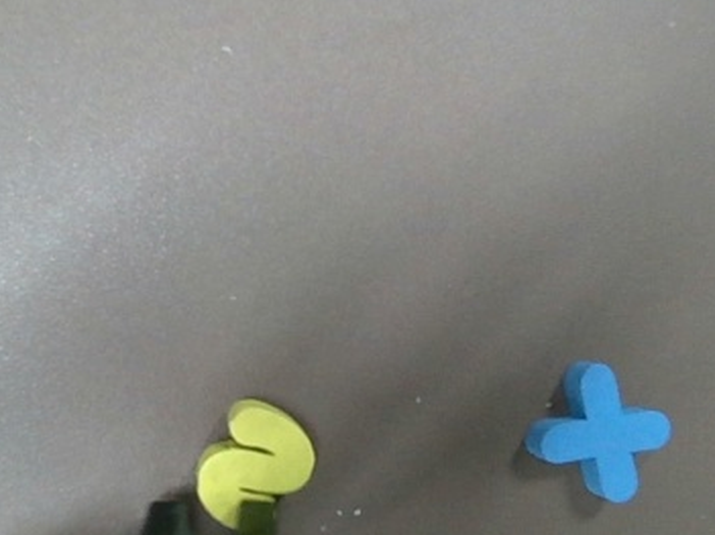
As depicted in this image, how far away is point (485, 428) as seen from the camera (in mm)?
179

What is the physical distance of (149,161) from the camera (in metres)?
0.17

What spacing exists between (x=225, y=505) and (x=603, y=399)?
0.09 meters

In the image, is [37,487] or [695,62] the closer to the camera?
[37,487]

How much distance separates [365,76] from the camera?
17.8 centimetres

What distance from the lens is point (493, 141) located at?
185 millimetres

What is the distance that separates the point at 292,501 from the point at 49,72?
0.344 feet

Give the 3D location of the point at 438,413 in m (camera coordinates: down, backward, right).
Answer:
(0.032, -0.177, 0.017)

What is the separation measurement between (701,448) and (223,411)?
0.362 feet

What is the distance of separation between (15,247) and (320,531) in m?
0.09

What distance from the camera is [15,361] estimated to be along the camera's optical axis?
0.15m

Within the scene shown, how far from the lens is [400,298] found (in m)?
0.18

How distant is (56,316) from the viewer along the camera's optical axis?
0.517ft

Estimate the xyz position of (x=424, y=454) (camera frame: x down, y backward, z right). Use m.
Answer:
(0.041, -0.175, 0.014)

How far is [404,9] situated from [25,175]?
0.303ft

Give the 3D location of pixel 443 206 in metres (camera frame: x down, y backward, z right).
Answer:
(-0.014, -0.180, 0.019)

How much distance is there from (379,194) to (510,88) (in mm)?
40

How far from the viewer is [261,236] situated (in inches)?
6.68

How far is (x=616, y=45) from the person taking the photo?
19.4 centimetres

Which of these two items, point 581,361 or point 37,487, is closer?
point 37,487
